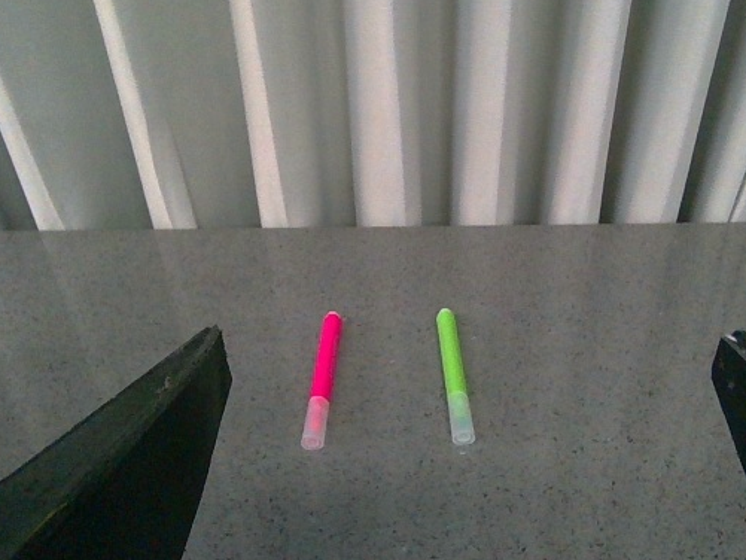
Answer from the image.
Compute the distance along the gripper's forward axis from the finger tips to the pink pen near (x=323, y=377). Something like 25.3 cm.
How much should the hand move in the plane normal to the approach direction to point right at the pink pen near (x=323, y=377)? The gripper should go 7.6 cm to the left and 26.4 cm down.
